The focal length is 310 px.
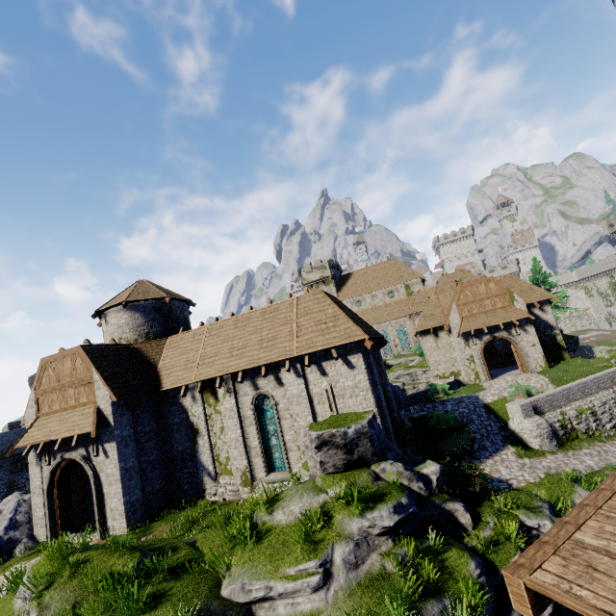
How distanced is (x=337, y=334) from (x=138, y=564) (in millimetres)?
10357

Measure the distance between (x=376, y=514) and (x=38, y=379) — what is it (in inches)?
727

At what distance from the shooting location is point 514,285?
103ft

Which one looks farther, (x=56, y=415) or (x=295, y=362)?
(x=56, y=415)

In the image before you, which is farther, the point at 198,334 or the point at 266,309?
the point at 198,334

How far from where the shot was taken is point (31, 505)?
17.1m

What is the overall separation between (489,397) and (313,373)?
53.5 ft

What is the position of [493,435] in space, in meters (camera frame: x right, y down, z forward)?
(11.50, 7.91, 19.11)

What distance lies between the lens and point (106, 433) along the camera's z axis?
14.7 meters

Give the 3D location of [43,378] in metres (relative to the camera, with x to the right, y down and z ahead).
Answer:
(-14.29, 3.83, 16.66)

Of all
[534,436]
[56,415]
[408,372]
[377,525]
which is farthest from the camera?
[408,372]

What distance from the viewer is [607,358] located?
24.8m

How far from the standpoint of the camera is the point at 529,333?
27.2m

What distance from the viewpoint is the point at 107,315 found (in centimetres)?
2000

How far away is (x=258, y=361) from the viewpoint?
15.3 metres

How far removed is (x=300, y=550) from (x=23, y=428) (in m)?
41.1

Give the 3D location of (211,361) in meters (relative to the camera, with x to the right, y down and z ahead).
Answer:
(-5.27, 2.91, 16.77)

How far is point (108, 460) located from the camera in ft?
47.7

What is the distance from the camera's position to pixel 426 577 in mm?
8375

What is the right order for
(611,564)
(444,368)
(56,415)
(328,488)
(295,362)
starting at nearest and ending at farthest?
(611,564)
(328,488)
(295,362)
(56,415)
(444,368)

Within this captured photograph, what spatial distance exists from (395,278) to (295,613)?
5165 cm

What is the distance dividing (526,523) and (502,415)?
11.5 metres

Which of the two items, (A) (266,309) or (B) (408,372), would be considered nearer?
(A) (266,309)
